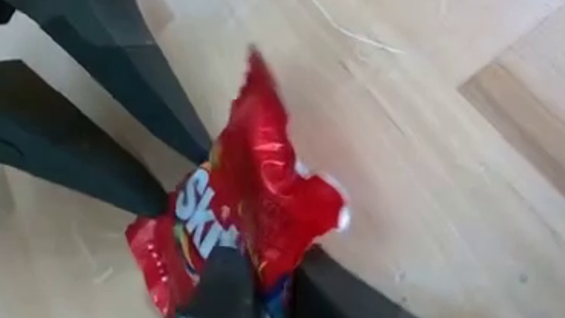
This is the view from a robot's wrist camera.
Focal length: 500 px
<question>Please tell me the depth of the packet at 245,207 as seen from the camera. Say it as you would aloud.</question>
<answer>eleven centimetres</answer>
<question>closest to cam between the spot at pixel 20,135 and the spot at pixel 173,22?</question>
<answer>the spot at pixel 20,135</answer>
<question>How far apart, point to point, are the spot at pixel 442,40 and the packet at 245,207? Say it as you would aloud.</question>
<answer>six centimetres</answer>
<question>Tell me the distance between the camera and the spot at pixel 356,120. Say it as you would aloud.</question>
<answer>thirteen centimetres</answer>
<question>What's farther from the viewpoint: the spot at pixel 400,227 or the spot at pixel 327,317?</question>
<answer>the spot at pixel 400,227</answer>
